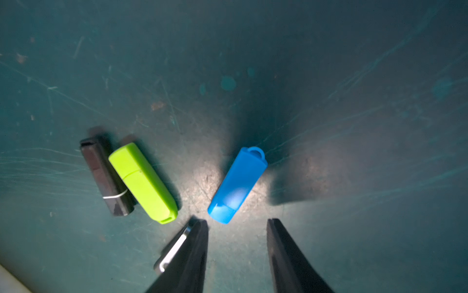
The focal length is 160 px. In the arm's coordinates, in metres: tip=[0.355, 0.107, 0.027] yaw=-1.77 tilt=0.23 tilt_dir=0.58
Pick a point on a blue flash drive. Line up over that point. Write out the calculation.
Blue flash drive: pixel (237, 185)
Going straight down, the gripper lands at: (237, 217)
Offset right in the picture ≈ -0.001 m
Offset up in the picture ≈ 0.023 m
Picture right, in the arm's axes = (cos(yaw), sin(yaw)) = (cos(-1.77), sin(-1.77)) = (-0.198, -0.980)
Picture up, in the arm's axes = (-sin(yaw), cos(yaw)) = (0.980, -0.198)
Move = offset right · picture right + offset up · picture up = -0.001 · (-0.198, -0.980) + 0.023 · (0.980, -0.198) = (0.023, -0.004) m
New position = tip + move = (0.355, 0.107) + (0.023, -0.004) = (0.378, 0.103) m
Distance to move = √(0.023² + (-0.004)²) = 0.023 m
Lined up before moving (within 0.02 m)? 0.023 ≥ 0.02, so no
